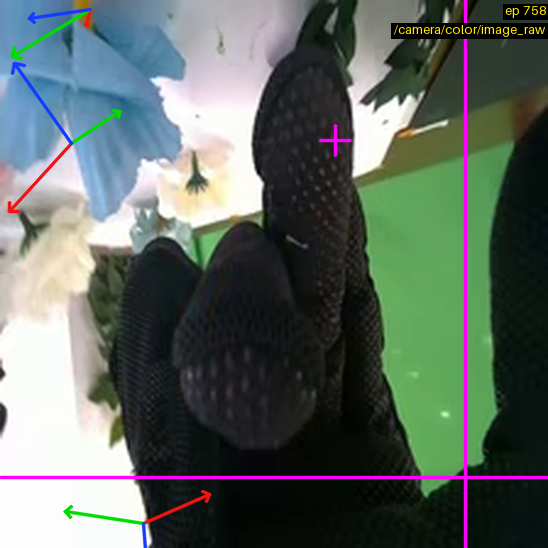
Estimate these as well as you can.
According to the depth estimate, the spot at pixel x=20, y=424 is 245.0 centimeters from the camera.
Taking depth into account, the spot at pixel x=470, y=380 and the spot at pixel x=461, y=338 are 9.4 centimeters apart.
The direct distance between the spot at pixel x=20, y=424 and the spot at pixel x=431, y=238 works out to 330.6 centimeters.
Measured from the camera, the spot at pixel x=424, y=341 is 103.0 centimeters away.
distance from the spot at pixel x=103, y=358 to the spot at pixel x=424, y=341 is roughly 281.5 centimeters
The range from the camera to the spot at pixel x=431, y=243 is 102.9 centimeters.
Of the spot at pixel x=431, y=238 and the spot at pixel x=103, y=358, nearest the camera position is the spot at pixel x=431, y=238.
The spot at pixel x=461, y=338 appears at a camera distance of 101.9 centimeters.
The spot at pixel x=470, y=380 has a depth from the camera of 101.6 centimeters.
